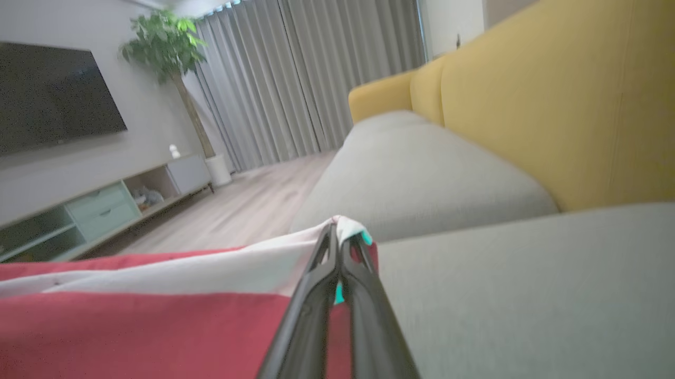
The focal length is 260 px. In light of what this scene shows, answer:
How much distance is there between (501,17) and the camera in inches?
47.58

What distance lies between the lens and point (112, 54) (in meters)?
2.365

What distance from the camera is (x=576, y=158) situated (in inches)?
17.35

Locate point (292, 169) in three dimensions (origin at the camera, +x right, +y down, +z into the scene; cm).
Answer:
(-52.7, -48.4, 305.4)

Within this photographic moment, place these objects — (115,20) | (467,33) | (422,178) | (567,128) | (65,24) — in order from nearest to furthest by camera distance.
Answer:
(567,128) < (422,178) < (467,33) < (65,24) < (115,20)

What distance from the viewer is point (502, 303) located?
0.702ft

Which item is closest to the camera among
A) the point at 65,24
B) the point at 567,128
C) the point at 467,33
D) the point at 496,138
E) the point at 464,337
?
the point at 464,337

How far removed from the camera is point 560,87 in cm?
44.6

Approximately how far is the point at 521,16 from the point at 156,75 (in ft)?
11.490

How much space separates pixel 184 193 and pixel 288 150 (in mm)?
1601

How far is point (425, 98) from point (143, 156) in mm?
2656

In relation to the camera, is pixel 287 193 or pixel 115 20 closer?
pixel 287 193

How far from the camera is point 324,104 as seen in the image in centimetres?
346.1

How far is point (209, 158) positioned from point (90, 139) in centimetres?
121.8

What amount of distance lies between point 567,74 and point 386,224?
1.325 ft

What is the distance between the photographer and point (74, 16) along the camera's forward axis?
80.28 inches

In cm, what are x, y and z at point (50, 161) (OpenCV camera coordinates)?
(-207.5, -35.6, 177.7)

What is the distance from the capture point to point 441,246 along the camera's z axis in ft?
1.042

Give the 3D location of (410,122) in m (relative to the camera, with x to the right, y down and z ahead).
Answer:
(0.429, -0.525, 1.543)

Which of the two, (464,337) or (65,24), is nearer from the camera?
(464,337)

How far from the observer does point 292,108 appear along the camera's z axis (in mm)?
3532

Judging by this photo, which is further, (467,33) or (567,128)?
(467,33)

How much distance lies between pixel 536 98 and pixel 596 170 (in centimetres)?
20.0
